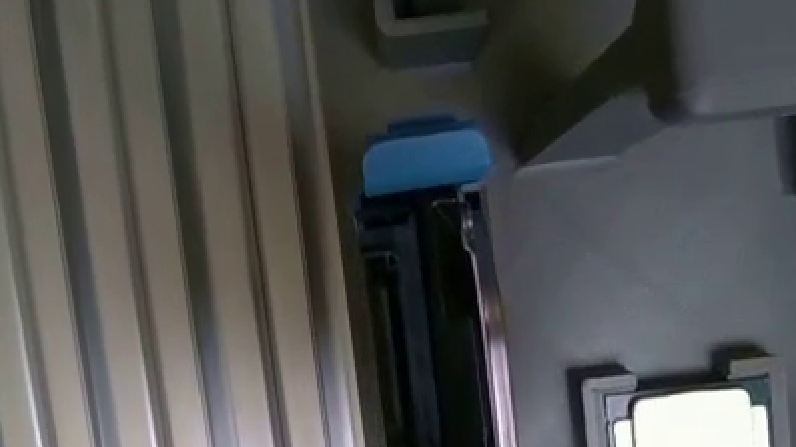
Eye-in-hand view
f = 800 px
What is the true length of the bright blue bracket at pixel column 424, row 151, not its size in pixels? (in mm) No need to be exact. 17
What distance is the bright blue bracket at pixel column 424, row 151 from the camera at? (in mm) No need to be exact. 105
